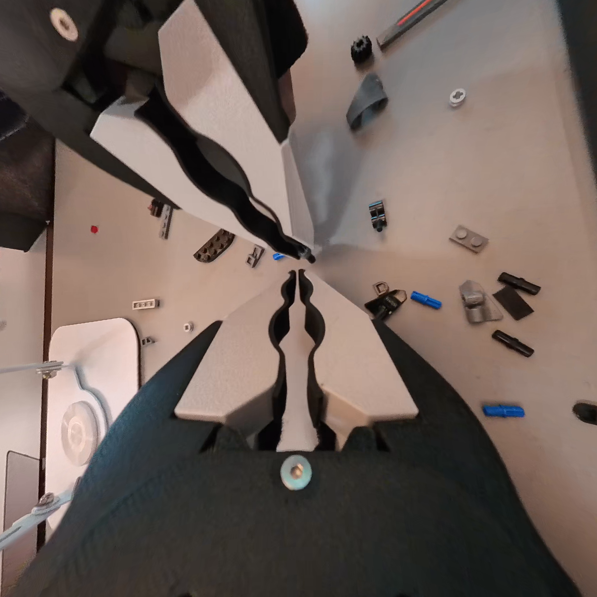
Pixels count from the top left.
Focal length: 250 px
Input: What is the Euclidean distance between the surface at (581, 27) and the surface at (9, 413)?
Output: From the surface at (581, 27) to the surface at (9, 413) it is 0.650 m.
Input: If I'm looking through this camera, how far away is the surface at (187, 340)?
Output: The range from the camera to the surface at (187, 340) is 0.217 m.
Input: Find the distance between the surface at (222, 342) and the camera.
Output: The range from the camera to the surface at (222, 342) is 0.085 m.
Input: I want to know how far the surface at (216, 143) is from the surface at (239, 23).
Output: The surface at (239, 23) lies at a distance from the surface at (216, 143) of about 0.034 m.
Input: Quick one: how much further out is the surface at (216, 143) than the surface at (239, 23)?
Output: Compared with the surface at (239, 23), the surface at (216, 143) is farther from the lens by 0.027 m.
